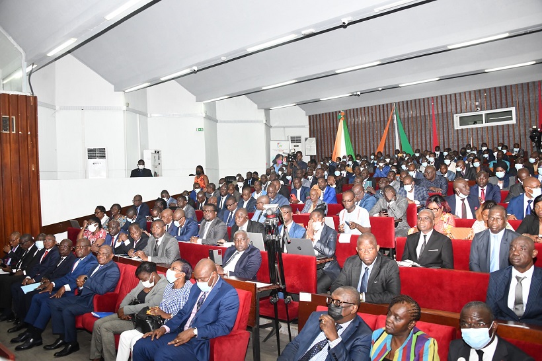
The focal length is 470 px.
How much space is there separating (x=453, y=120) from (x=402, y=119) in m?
1.83

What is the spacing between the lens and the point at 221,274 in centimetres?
484

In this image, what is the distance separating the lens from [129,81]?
1297cm

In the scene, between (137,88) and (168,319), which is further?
(137,88)

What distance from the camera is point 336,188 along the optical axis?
1124 cm

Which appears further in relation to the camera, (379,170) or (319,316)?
(379,170)

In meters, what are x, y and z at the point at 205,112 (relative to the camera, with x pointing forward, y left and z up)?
(15.40, 2.13, 2.24)

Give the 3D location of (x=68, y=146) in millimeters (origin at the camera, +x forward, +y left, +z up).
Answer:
(13062, 5631, 946)

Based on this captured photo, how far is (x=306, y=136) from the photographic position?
62.8 ft

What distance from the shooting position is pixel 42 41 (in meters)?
9.60

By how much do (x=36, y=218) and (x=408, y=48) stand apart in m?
8.90

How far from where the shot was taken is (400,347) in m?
2.79

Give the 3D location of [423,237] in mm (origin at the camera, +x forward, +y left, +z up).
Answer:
(4637, -1503, -558)

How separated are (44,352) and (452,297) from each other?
4255 mm

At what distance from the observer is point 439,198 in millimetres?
5820

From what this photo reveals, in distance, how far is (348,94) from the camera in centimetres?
1502

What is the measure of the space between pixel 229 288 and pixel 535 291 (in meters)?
2.27

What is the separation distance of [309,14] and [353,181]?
4010 millimetres

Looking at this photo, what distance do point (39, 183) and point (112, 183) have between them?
6.47 ft

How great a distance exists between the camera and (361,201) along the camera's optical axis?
25.0 ft

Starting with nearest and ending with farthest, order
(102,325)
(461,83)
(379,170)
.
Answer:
(102,325)
(379,170)
(461,83)

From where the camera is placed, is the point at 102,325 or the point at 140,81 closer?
the point at 102,325

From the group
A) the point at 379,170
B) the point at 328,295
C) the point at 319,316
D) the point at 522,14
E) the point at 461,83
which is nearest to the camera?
the point at 319,316
